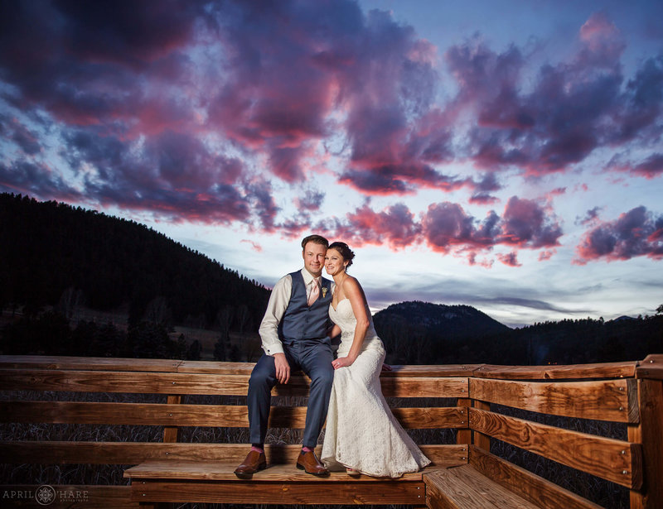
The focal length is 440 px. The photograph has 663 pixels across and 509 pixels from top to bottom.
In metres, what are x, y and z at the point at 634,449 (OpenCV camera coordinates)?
(1.24, 0.80, 1.80)

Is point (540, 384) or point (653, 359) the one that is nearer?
point (653, 359)

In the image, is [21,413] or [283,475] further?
[21,413]

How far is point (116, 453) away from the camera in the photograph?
3482mm

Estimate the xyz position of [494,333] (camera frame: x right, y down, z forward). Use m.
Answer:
(20.22, 9.77, 54.41)

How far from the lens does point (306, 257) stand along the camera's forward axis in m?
3.71

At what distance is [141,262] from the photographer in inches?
2571

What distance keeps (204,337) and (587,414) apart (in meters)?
58.1

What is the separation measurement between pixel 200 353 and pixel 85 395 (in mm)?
43534

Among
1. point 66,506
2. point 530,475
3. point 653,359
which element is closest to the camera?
point 653,359

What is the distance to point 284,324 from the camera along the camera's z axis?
3.66m

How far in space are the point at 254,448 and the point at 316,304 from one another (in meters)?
1.18

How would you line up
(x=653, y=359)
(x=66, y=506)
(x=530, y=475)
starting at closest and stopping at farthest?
(x=653, y=359) → (x=530, y=475) → (x=66, y=506)

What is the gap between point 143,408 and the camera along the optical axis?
11.5 ft

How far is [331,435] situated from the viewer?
3041 millimetres

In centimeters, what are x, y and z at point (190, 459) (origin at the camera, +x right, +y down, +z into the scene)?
(-111, 161, 344)

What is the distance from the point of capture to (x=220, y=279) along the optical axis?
67.1 meters

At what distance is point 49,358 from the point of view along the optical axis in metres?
3.69

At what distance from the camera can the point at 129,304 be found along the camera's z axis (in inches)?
2317

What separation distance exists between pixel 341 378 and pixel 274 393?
64cm

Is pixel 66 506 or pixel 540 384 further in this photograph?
pixel 66 506

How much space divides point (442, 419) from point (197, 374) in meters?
2.05

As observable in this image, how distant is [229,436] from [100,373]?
235 cm
